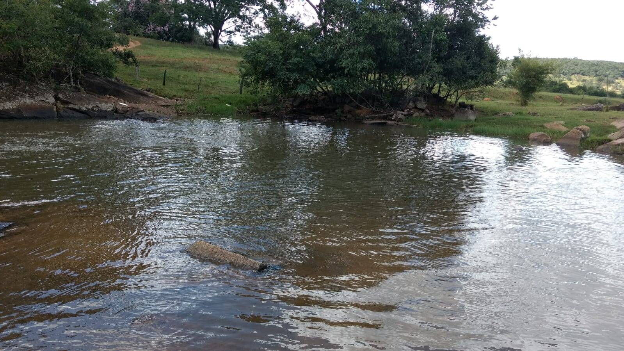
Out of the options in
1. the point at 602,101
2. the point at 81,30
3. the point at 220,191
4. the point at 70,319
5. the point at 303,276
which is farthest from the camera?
the point at 602,101

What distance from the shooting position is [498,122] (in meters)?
27.3

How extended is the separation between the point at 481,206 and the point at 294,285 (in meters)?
6.02

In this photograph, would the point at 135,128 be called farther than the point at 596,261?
Yes

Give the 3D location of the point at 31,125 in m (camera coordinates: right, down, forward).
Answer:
(-13.60, -2.42, 18.83)

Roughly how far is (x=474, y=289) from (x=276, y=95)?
2767cm

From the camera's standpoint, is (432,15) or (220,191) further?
(432,15)

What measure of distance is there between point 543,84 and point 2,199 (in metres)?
40.5

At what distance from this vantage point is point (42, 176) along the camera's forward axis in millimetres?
9781

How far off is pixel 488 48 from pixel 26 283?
32.9 meters

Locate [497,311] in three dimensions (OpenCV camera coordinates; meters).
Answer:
(2.22, 1.63, 4.66)

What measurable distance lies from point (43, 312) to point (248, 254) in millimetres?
2622

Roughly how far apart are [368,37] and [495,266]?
78.2 ft

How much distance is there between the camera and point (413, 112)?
3064cm

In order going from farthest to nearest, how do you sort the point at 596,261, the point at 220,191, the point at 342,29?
the point at 342,29 > the point at 220,191 > the point at 596,261

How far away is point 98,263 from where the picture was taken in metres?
5.35

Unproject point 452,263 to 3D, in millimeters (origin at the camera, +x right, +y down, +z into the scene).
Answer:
(2149, 1349, 5941)

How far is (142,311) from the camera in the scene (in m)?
4.31

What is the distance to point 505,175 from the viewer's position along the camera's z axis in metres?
13.0

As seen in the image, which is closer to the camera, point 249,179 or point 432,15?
point 249,179

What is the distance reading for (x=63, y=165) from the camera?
435 inches

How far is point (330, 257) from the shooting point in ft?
19.5

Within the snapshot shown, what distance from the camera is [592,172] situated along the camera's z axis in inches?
551
